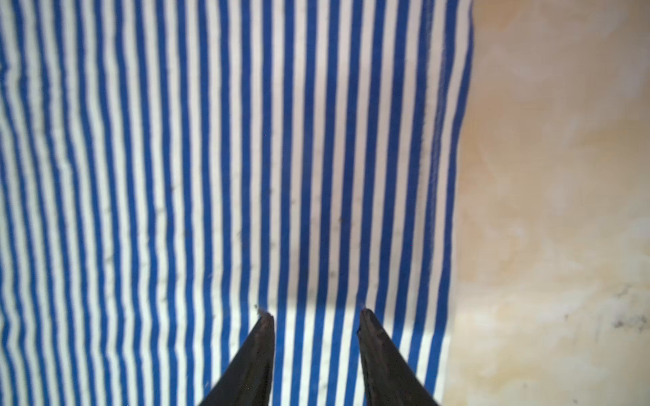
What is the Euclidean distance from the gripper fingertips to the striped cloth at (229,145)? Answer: 8.1 centimeters in a straight line.
